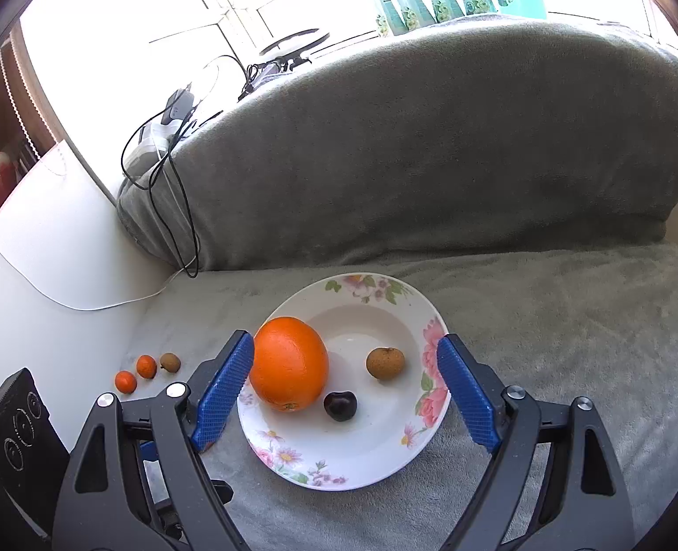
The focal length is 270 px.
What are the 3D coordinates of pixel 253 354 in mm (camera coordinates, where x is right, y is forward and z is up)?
(-38, 113, -35)

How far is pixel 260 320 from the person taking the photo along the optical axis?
30.1 cm

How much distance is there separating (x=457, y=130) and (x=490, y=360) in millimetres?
174

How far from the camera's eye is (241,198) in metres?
0.288

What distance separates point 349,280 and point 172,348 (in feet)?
0.979

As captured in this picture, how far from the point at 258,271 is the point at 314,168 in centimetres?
17.9

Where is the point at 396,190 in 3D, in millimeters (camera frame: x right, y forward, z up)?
(52, 231, 76)

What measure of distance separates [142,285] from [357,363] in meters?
0.484

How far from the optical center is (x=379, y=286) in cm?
22.7

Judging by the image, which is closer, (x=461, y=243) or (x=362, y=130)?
(x=362, y=130)

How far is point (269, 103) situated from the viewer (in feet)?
0.620

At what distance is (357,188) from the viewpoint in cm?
24.1

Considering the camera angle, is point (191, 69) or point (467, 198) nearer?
point (467, 198)

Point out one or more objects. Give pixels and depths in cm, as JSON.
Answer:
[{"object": "floral white plate", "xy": [377, 452], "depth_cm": 15.0}, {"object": "brown longan", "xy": [385, 363], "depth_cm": 18.7}, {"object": "dark cherry", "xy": [340, 405], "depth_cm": 18.3}]

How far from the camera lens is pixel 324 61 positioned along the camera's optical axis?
0.167m

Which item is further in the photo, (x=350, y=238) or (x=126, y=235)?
(x=126, y=235)

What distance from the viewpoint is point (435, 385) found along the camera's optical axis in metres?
0.159

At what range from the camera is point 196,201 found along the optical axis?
313mm
